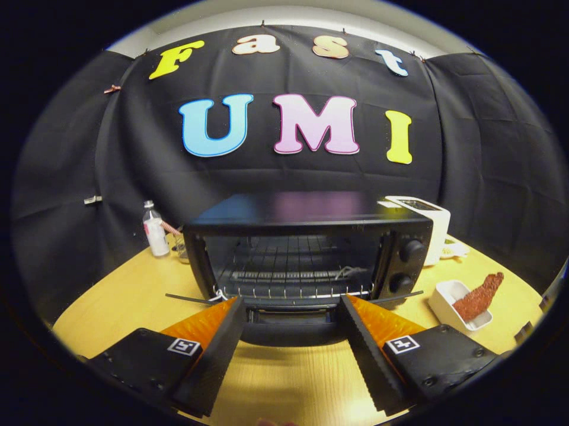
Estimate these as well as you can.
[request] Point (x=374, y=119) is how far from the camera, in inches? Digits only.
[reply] 29.6
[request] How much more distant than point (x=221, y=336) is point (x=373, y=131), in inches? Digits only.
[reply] 27.1
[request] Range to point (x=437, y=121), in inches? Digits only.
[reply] 30.3
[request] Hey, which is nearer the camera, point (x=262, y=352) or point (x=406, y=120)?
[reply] point (x=262, y=352)
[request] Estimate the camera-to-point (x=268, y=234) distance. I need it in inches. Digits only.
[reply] 8.6
